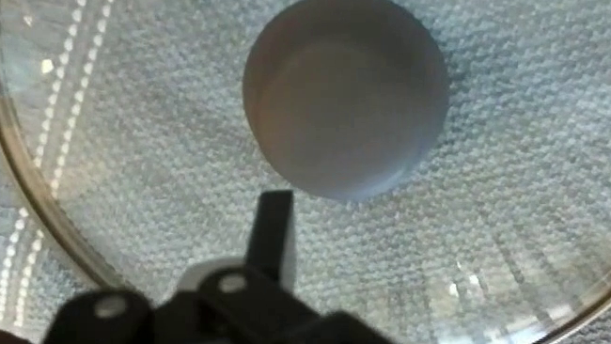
Operator: How wide do my fingers need to spread to hold the knob at (346, 93)?
a. 246 millimetres
b. 101 millimetres
c. 65 millimetres
d. 158 millimetres
Robot: c
Operator: So how far away from us is the knob at (346, 93) in this picture?
a. 429 millimetres
b. 209 millimetres
Robot: b
